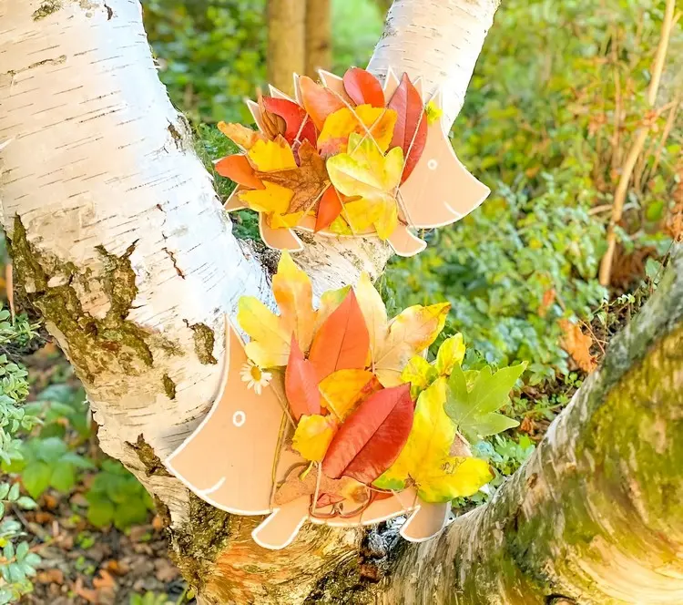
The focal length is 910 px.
For my lab report, what is the width of the second paper hedgehog cutout at (332, 417), in mm?
Answer:
199
Teleop here, how wide is the red leaf at (409, 124) so I can set the jaws, in mm?
Answer:
24
will need to grip the yellow maple leaf at (434, 455), how wide is it
[mm]
Answer:
73
